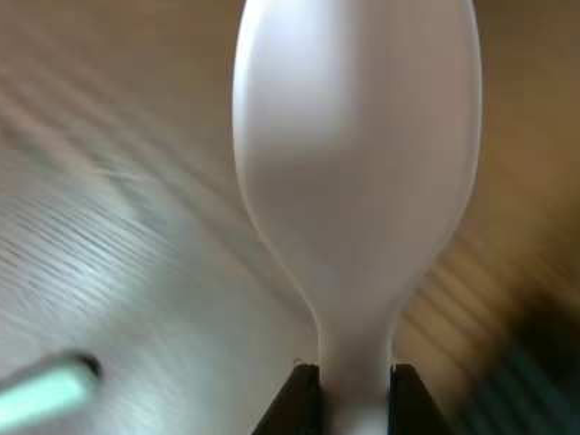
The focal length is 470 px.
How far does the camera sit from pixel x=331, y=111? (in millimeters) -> 94 millimeters.
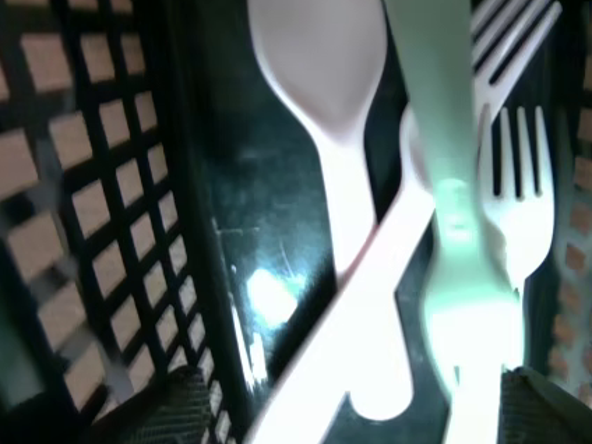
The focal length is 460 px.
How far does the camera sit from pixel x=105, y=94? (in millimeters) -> 91 millimeters.
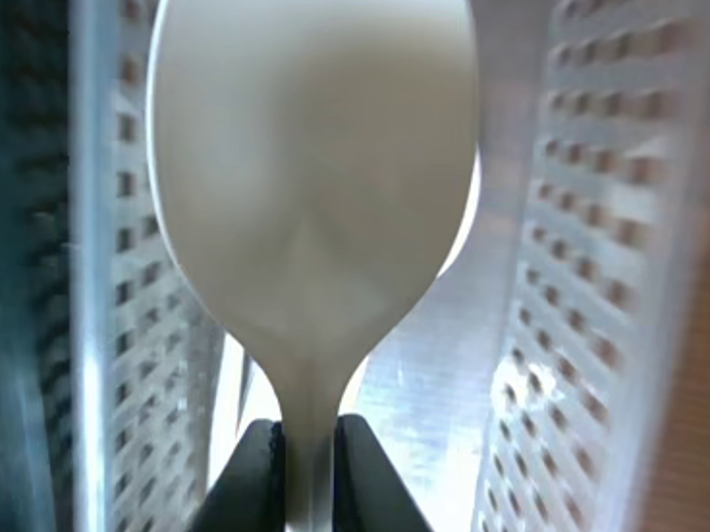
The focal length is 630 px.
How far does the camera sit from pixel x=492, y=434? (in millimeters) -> 239 millimeters.
